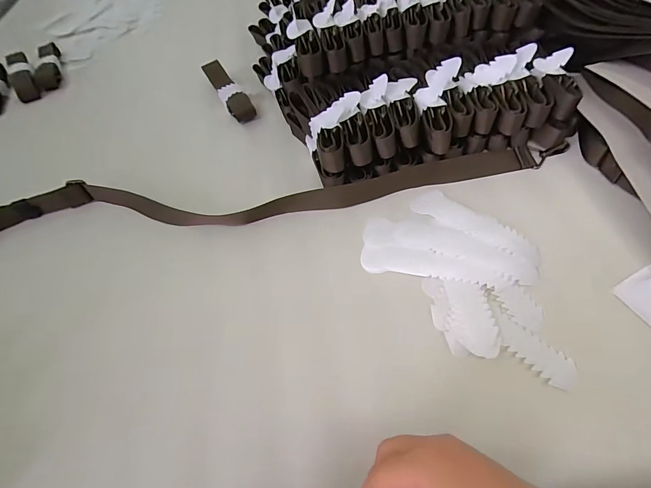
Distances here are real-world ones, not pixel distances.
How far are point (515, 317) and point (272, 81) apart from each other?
0.564 m

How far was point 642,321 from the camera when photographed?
0.363 metres

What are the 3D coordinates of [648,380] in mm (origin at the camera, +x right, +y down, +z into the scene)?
(311, 131, 338)

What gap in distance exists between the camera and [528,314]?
1.274 feet

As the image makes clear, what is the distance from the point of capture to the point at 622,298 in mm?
378

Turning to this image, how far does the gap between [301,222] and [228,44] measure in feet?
1.941

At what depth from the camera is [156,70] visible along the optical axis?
83.2 centimetres

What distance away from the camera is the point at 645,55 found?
48.9 centimetres

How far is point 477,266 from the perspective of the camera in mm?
421

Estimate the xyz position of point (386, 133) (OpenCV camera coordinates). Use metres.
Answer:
(0.085, -0.154, 0.498)

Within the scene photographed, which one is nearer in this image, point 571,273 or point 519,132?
point 571,273

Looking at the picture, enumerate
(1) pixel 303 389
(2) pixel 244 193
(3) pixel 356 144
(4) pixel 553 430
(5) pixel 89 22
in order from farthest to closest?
(5) pixel 89 22 → (2) pixel 244 193 → (3) pixel 356 144 → (1) pixel 303 389 → (4) pixel 553 430

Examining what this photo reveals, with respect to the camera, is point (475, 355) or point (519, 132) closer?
point (475, 355)

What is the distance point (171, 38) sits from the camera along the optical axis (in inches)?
34.97

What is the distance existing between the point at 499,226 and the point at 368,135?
0.208 m

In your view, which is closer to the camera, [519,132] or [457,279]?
[457,279]

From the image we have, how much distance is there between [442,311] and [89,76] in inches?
36.67

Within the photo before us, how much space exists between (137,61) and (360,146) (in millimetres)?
670

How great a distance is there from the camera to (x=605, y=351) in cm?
35.5

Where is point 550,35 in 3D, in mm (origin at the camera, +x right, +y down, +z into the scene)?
(409, -378, 622)

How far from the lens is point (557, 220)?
0.461 m

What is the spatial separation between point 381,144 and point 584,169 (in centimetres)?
29.3

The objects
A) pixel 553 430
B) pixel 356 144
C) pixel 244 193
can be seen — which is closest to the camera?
pixel 553 430
